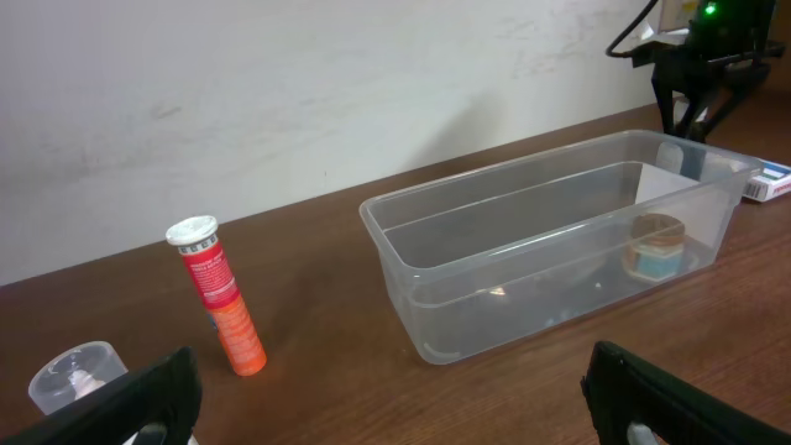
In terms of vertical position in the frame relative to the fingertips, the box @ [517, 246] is further up.
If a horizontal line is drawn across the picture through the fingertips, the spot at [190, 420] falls below it.
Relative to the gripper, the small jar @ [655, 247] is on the right.
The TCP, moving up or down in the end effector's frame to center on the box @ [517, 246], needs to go 2.5 in down.
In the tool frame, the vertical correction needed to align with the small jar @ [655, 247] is 3.6 in down.
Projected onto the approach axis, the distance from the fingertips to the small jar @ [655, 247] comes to 8.7 in.
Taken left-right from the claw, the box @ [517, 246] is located 3.3 in right.
